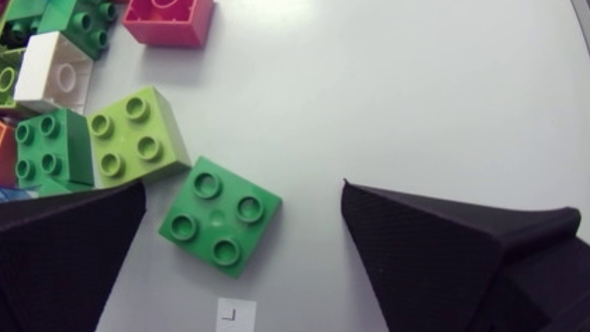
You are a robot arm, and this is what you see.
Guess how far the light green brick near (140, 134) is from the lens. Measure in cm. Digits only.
10.5
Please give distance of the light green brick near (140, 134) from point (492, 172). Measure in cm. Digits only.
14.8
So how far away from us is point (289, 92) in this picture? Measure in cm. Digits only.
12.8
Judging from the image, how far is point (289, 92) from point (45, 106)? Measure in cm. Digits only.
10.3
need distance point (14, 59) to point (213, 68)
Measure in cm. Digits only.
10.6
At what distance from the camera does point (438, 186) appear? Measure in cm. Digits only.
12.4
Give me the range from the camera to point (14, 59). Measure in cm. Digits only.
10.7
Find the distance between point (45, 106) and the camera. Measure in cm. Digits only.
10.0
